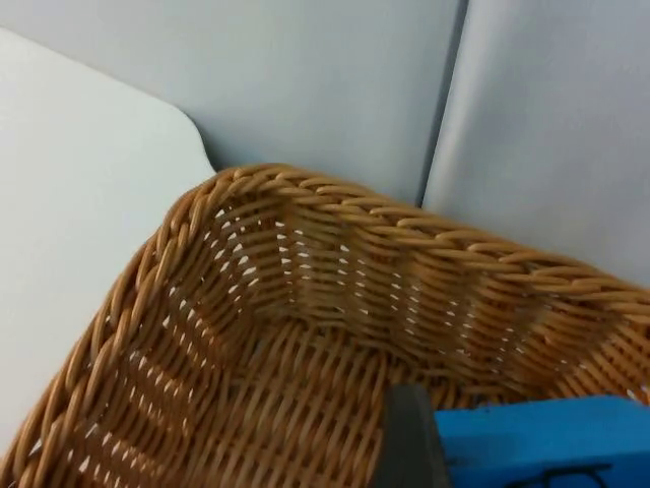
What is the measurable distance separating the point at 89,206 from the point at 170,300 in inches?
4.39

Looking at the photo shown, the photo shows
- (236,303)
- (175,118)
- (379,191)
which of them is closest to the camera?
(236,303)

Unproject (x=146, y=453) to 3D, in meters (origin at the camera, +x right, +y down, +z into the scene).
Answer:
(-0.060, 0.065, 0.212)

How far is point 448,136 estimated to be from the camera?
239 mm

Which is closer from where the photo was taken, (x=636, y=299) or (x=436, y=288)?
(x=636, y=299)

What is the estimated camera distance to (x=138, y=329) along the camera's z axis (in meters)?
0.199

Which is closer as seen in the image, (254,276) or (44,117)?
(254,276)

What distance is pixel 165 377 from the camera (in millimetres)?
215

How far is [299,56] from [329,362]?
12.2 cm

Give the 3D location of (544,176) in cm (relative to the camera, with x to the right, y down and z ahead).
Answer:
(8.2, -3.2, 23.0)

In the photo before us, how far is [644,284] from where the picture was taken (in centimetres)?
24.6

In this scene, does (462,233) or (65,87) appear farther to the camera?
(65,87)

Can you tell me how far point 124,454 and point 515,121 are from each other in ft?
0.568

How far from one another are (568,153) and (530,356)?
2.86 inches

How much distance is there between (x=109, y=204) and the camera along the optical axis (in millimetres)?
296

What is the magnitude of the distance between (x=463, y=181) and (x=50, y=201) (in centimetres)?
19.2

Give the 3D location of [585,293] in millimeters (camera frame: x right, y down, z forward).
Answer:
(83, 10, 199)

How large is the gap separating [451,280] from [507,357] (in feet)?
0.128

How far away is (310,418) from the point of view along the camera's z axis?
0.233 m

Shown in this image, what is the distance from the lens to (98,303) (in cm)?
27.1

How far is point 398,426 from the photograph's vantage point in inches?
3.75

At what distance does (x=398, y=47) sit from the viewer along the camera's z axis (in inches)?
8.60

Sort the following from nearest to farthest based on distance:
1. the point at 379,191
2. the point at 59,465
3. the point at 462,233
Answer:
the point at 59,465 < the point at 462,233 < the point at 379,191
